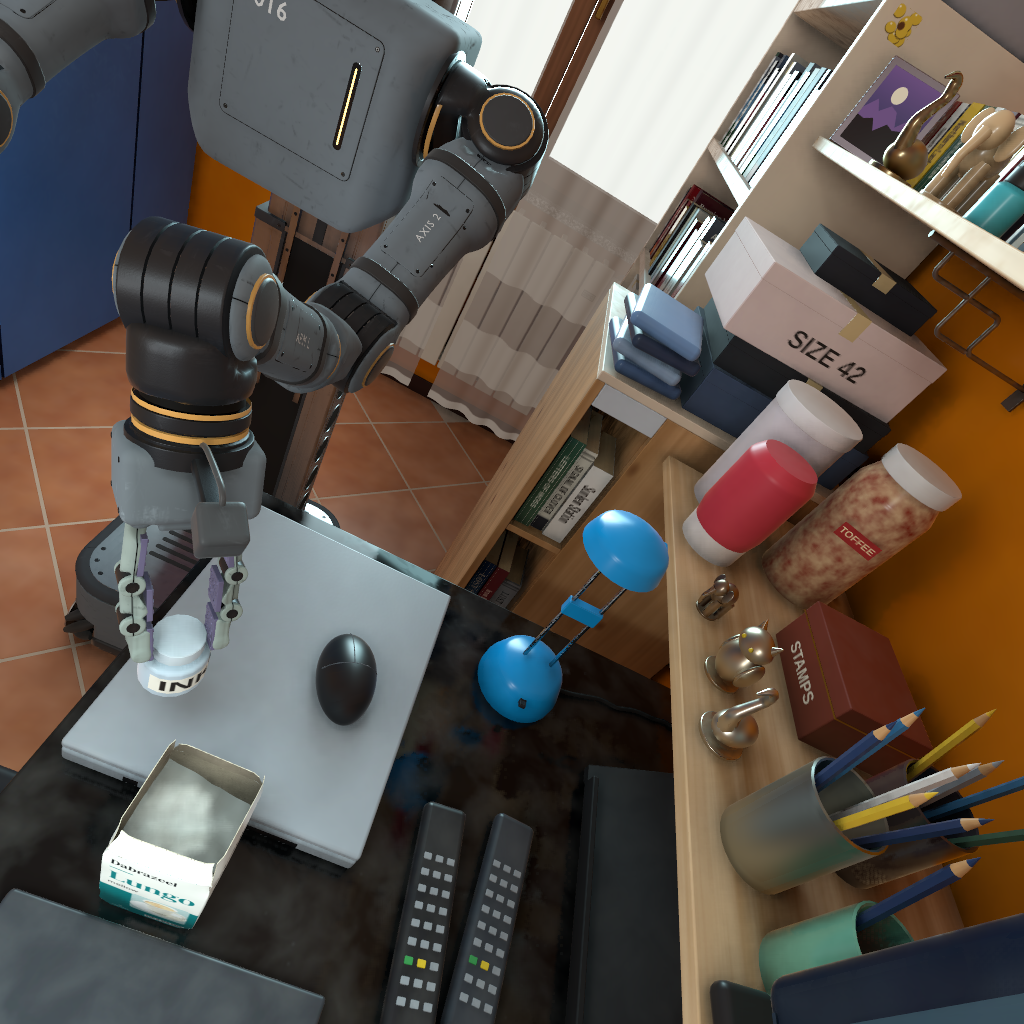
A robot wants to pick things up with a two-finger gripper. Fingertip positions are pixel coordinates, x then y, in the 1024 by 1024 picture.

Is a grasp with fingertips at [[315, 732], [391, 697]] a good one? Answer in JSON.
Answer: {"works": false, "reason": "slips"}

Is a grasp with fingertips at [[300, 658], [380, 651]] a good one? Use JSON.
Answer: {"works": true}

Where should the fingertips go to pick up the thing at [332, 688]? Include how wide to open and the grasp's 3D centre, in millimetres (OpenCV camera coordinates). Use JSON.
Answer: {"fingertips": [[305, 677], [381, 679]], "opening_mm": 80, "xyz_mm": [-176, 176, 640]}

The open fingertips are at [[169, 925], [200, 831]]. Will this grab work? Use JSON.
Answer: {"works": true}

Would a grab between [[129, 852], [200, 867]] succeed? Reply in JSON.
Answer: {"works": false, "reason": "too_narrow"}

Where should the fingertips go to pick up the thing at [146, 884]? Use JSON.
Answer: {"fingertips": [[89, 861], [234, 868]]}

